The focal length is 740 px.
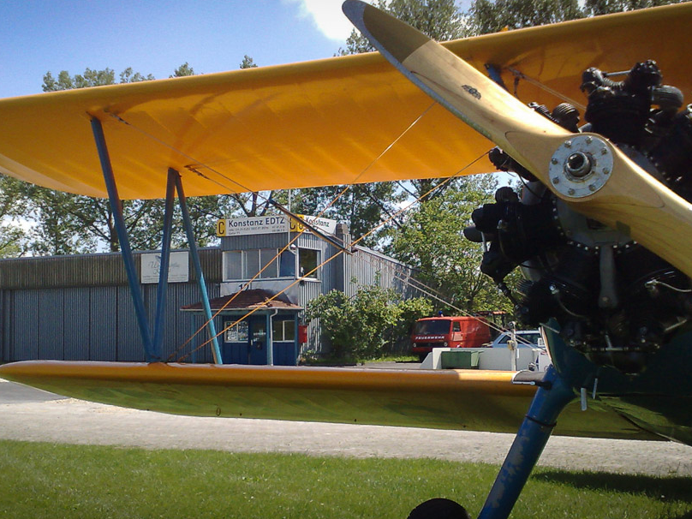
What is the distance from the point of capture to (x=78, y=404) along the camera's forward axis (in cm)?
1300

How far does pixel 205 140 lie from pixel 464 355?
12.5 metres

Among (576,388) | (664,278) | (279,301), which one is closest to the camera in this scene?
(664,278)

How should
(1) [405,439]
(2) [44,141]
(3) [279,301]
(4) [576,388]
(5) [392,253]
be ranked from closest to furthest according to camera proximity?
(4) [576,388] → (2) [44,141] → (1) [405,439] → (3) [279,301] → (5) [392,253]

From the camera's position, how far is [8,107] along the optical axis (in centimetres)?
469

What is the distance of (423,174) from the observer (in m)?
6.00

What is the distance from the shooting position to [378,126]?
4.99 metres

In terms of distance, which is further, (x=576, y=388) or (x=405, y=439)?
(x=405, y=439)

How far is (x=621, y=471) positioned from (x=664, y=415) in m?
3.56

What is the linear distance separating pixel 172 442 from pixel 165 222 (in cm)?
392

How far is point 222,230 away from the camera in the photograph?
946 inches

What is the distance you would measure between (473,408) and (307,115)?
2.12m

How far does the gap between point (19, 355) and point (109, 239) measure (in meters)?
14.9

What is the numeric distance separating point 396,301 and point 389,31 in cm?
2253

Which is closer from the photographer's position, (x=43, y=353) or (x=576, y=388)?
(x=576, y=388)

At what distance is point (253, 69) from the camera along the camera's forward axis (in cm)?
423

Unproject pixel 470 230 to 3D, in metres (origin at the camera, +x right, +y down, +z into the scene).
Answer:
(0.43, -0.10, 2.60)

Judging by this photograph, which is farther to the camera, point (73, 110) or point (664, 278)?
point (73, 110)

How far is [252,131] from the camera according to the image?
16.8 ft

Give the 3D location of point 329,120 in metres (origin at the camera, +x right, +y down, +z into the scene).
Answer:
(-0.11, -0.92, 4.90)

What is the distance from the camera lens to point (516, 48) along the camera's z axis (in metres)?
3.55

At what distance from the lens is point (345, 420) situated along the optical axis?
5.39 metres

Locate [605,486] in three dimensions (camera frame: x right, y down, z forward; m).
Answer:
(1.96, 1.71, 5.67)
